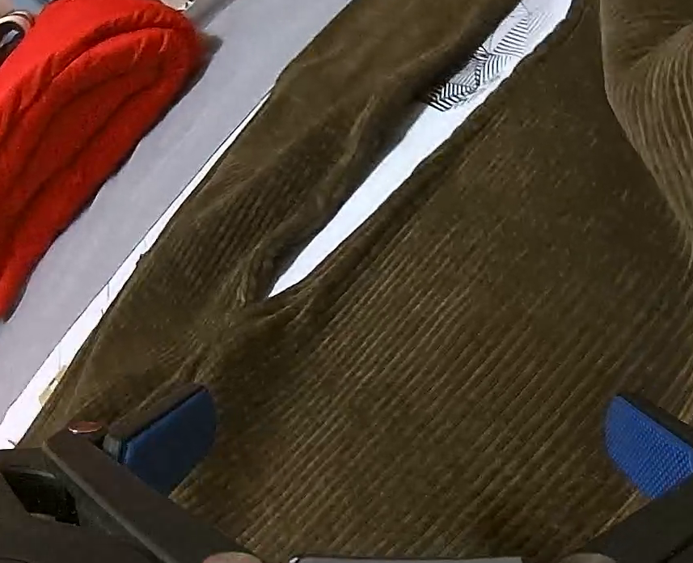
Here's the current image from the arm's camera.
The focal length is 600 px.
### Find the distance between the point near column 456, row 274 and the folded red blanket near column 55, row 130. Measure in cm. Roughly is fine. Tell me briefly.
Close to 75 centimetres.

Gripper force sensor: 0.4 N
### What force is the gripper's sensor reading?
0.4 N

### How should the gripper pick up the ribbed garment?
Pinch a fold and lift gently.

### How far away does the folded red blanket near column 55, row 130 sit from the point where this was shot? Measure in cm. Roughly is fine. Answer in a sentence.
The camera is 81 centimetres from the folded red blanket near column 55, row 130.

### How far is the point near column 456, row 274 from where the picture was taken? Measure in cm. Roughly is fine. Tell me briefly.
Depth: 29 centimetres.

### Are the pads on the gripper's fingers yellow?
No, they're blue.

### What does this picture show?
A gripper is held over a brown ribbed garment spread on a light surface, with a red padded fabric item off to the upper left.

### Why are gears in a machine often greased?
Grease cuts friction and wear where the teeth rub together.

